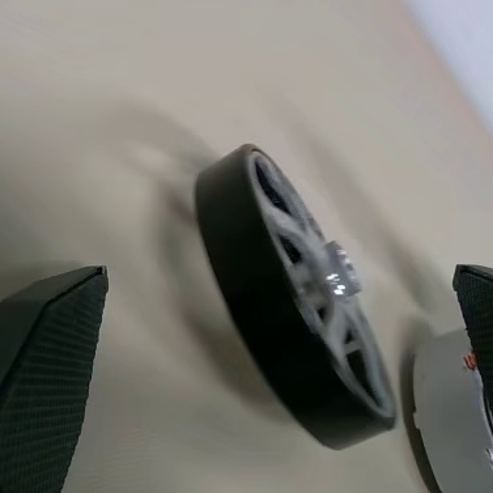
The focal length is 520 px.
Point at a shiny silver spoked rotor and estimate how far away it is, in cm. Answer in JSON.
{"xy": [301, 300], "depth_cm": 10.7}
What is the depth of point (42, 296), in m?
0.079
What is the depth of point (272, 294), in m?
0.107
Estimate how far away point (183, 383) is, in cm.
12.1
